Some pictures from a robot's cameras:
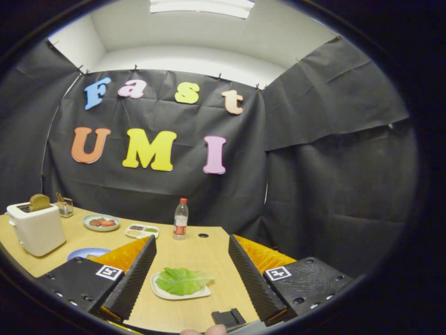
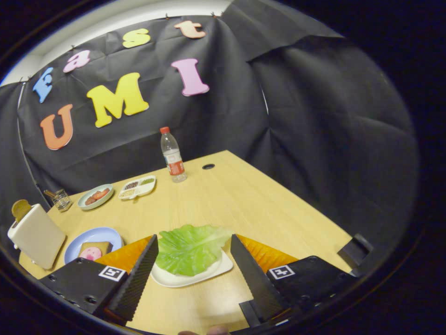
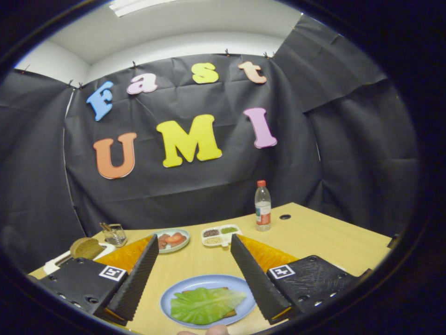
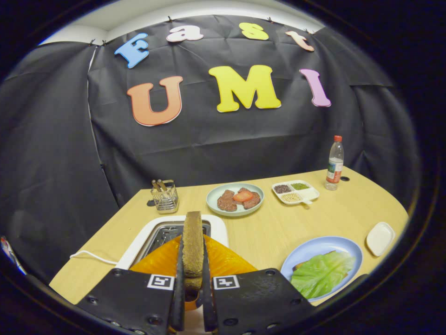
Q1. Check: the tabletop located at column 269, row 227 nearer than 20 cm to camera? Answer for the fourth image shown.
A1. No

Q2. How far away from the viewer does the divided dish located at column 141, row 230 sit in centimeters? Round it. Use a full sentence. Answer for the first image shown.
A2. The picture puts the divided dish located at column 141, row 230 at a depth of 58 cm.

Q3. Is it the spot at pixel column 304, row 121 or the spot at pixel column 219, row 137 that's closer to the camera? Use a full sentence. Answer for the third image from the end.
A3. Comparing the spot at pixel column 304, row 121 and the spot at pixel column 219, row 137, the smaller distance from the camera belongs to the spot at pixel column 304, row 121.

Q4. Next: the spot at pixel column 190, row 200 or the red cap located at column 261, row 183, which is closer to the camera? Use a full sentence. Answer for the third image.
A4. Measured from the camera, the closer of the spot at pixel column 190, row 200 and the red cap located at column 261, row 183 is the red cap located at column 261, row 183.

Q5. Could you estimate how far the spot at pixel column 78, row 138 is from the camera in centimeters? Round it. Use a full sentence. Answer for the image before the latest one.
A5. The spot at pixel column 78, row 138 has a depth from the camera of 65 cm.

